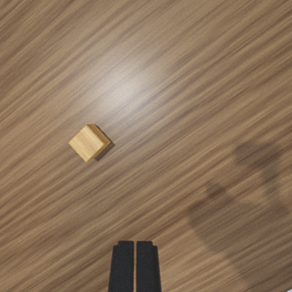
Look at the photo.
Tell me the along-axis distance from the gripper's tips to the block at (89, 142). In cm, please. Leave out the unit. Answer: 20.5
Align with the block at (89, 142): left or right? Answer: left
